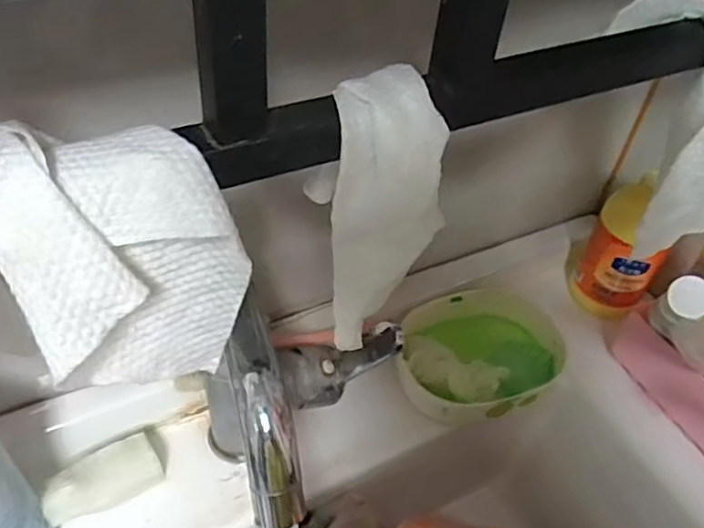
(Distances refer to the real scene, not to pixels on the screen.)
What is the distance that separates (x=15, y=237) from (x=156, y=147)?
0.05 metres

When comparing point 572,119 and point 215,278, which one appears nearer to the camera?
point 215,278

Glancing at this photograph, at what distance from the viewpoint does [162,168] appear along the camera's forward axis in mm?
216

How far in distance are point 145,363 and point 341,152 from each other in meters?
0.11

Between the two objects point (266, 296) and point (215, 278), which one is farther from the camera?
point (266, 296)

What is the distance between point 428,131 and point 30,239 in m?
0.14

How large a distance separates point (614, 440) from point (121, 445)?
371 mm

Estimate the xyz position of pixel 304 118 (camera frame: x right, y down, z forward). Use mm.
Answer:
(-18, -56, 244)

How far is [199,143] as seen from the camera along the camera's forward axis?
0.22 meters

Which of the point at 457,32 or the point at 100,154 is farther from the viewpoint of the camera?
the point at 457,32

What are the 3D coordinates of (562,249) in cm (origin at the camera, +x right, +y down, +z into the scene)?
(20.0, -1.4, 60.2)

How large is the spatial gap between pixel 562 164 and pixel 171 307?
39.5 centimetres

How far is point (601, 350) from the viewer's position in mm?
545

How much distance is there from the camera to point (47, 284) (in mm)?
198

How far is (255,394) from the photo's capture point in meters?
0.28

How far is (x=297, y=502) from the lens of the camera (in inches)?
11.24

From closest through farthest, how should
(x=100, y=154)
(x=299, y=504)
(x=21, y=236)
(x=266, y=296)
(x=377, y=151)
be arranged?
(x=21, y=236) → (x=100, y=154) → (x=377, y=151) → (x=299, y=504) → (x=266, y=296)

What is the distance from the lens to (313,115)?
245 millimetres

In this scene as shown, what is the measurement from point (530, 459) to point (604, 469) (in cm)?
7.3

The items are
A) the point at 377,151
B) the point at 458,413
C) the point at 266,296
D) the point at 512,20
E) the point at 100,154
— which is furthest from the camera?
the point at 512,20

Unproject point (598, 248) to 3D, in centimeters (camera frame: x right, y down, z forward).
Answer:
(21.2, -1.3, 54.4)

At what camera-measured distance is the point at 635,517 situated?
48.7 cm

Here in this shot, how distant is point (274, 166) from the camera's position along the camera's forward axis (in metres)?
0.24
